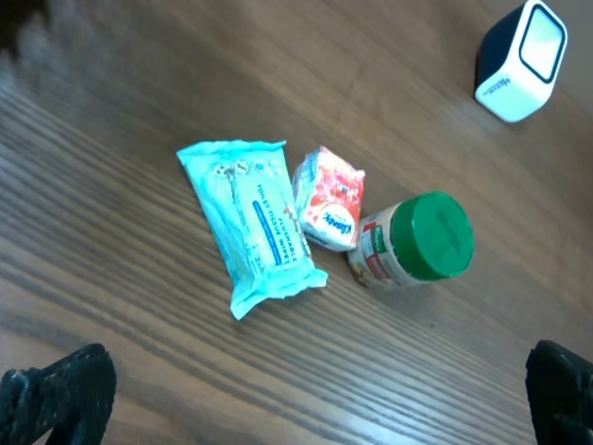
The green-lidded jar located at [413, 251] lies ahead of the gripper tips, along the gripper axis, by 17.7 cm.
Measured from the fingertips, the packet located at [328, 181] is 23.3 cm away.
The remaining forward travel before the fingers are even with the teal wipes pack located at [237, 171] is 20.1 cm.
With the gripper as reference, the teal wipes pack located at [237, 171] sits to the left.
